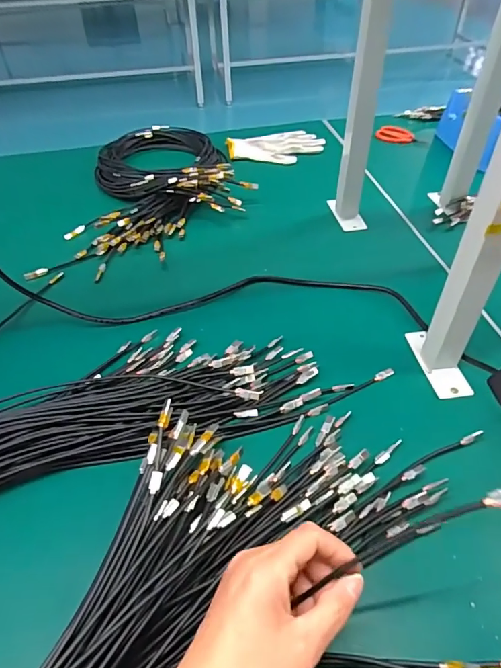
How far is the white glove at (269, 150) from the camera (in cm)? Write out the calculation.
Edge pixels: (228, 155), (325, 144)
Physical span ≈ 20.5 cm
Span in pixels = √((325 - 228)² + (155 - 144)²) = 98 px
Focal length ≈ 440 px
Distance = focal length · physical span / span in pixels = 440 · 20.5 / 98 = 92.0 cm
